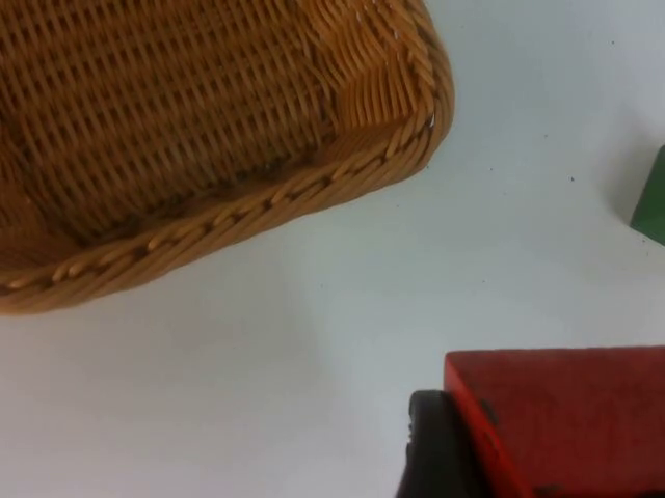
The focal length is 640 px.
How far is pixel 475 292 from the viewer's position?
0.982ft

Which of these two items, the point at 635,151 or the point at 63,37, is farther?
the point at 635,151

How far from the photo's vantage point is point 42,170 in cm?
26.7

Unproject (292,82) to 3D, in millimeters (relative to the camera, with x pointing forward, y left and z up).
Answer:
(289, 20, 81)

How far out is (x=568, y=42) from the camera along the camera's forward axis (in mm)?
331

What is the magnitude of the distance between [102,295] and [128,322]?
0.062m

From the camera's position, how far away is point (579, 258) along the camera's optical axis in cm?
31.1

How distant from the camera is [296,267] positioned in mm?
288

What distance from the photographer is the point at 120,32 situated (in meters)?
0.281

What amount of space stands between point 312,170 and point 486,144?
0.121m

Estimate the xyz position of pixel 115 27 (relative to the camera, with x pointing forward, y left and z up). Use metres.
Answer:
(0.282, 0.097, 0.102)

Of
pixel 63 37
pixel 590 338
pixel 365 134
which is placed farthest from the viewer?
pixel 590 338

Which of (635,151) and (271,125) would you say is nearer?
(271,125)

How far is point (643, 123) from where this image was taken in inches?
12.96

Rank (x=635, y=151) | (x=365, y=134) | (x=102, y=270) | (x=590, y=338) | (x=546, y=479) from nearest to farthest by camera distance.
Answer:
(x=546, y=479)
(x=102, y=270)
(x=365, y=134)
(x=590, y=338)
(x=635, y=151)

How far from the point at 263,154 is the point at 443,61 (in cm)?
8.7

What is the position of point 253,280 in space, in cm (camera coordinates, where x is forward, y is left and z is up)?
(28.4, 3.8, -0.9)

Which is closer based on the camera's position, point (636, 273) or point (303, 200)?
point (303, 200)

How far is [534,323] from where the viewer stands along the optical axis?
30.1 centimetres

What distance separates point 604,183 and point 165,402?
233mm

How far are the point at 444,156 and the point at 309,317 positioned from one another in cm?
10.3

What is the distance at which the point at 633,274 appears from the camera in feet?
1.029

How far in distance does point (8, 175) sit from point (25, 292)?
0.245 feet
